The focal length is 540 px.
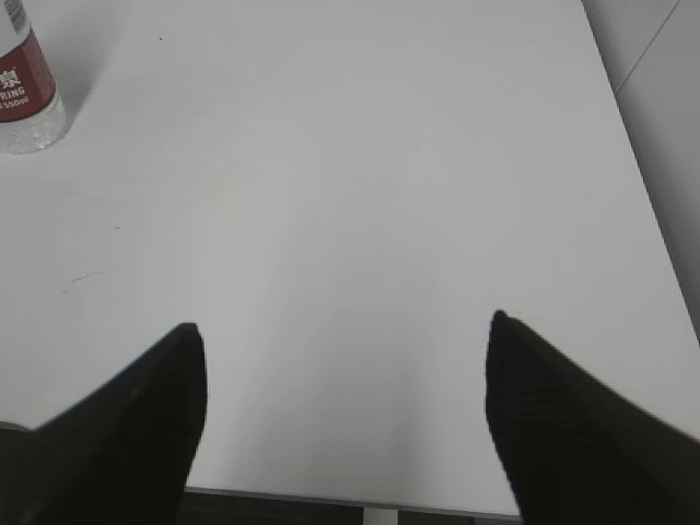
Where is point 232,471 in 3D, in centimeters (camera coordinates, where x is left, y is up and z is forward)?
(6.8, -13.1, 30.7)

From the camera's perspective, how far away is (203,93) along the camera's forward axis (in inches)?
19.00

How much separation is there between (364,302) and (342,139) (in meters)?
0.162

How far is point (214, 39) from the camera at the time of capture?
1.728 ft

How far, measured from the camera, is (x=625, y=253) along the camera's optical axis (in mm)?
432

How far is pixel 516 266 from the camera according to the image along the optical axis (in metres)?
0.412

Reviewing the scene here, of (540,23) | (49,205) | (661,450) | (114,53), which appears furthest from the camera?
(540,23)

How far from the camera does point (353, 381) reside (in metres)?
0.345

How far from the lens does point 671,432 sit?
0.249 feet

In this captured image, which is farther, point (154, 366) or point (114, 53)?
point (114, 53)

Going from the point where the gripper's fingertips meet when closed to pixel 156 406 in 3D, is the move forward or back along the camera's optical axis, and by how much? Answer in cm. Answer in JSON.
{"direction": "back", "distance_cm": 2.9}

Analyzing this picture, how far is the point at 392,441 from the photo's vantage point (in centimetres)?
32.7

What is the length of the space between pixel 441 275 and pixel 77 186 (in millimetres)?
281

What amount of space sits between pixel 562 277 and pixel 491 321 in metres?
0.076

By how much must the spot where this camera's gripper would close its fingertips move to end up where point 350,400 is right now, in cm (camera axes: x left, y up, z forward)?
(0.0, -7.4, 21.7)

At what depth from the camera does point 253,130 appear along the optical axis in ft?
1.519

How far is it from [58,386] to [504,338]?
304 millimetres

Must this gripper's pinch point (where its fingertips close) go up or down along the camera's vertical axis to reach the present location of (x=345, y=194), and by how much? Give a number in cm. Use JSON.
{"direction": "up", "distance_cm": 6.5}

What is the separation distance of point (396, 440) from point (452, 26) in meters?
0.450

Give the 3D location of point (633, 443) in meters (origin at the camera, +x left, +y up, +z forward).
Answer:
(-0.038, -0.027, 0.073)

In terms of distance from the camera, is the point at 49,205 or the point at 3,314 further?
the point at 49,205

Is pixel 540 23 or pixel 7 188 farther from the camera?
pixel 540 23

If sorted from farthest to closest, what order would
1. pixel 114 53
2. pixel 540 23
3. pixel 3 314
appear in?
pixel 540 23, pixel 114 53, pixel 3 314

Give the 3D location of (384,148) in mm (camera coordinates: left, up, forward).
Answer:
(-28, 83, 469)

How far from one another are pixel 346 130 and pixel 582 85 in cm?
26.1

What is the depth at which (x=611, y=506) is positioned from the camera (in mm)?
69

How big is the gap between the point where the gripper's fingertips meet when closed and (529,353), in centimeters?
4.0
